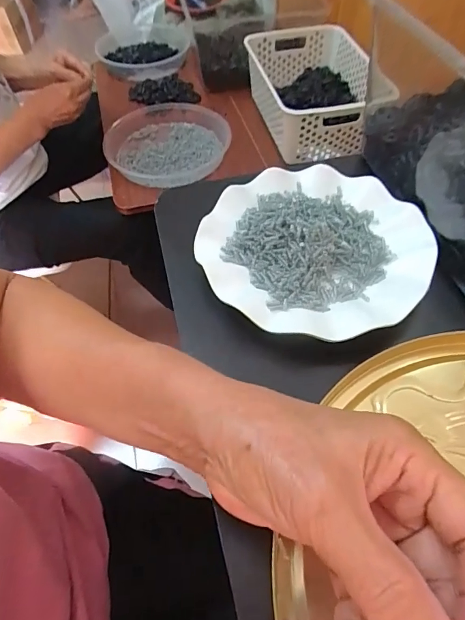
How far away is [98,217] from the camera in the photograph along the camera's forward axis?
82.4 cm

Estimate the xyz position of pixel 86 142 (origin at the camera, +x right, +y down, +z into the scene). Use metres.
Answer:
(-0.373, -0.431, 1.058)

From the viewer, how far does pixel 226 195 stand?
0.382 metres

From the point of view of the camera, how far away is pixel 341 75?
33.73 inches

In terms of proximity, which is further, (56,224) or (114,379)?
(56,224)

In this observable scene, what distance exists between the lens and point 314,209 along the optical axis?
36.6 centimetres

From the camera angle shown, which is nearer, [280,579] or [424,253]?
[280,579]

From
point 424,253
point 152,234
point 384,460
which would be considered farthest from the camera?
point 152,234

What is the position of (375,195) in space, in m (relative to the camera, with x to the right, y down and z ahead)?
(0.128, -0.102, 0.370)

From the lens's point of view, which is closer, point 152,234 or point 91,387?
point 91,387

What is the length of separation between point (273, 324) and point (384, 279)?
10.2 cm

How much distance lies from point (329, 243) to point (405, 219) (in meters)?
0.075

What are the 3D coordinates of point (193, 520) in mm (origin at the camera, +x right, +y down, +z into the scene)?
(-39, 215, 423)

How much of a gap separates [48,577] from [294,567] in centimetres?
16.0

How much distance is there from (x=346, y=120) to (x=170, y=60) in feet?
1.730

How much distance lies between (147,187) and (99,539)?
585mm

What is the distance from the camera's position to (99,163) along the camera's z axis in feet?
3.552

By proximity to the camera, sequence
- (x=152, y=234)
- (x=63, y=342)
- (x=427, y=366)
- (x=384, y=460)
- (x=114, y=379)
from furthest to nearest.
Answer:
(x=152, y=234), (x=427, y=366), (x=63, y=342), (x=114, y=379), (x=384, y=460)

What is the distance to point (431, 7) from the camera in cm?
39.3

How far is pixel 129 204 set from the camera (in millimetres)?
728

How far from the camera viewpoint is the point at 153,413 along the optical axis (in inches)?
8.20

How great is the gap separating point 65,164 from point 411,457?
111.6 cm

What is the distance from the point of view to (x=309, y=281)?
0.326 metres
